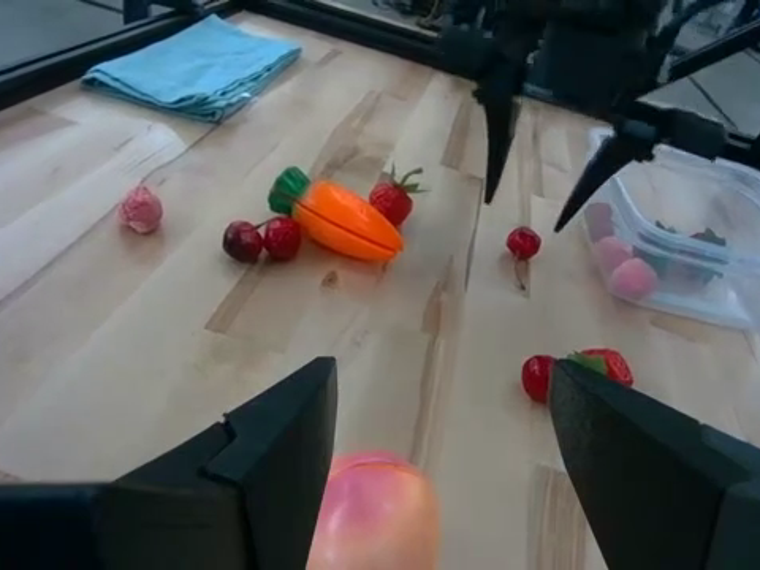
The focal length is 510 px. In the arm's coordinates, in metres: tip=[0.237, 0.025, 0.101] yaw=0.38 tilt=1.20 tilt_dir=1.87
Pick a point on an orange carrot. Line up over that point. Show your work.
Orange carrot: pixel (344, 222)
Spot straight below the gripper: below the picture
Offset right in the picture ≈ -0.023 m
Offset up in the picture ≈ 0.212 m
Picture right, in the arm's axes = (cos(yaw), sin(yaw)) = (cos(0.38), sin(0.38)) = (0.929, 0.371)
Picture up, in the arm's axes = (-sin(yaw), cos(yaw)) = (-0.371, 0.929)
Move = offset right * picture right + offset up * picture up = -0.023 * (0.929, 0.371) + 0.212 * (-0.371, 0.929) = (-0.100, 0.188) m
Target = tip + move = (0.237, 0.025) + (-0.100, 0.188) = (0.137, 0.213) m
Distance to move = sqrt((-0.100)^2 + 0.188^2) = 0.213 m
Lined up to begin with (within 0.02 m)? 0.213 >= 0.02, so no
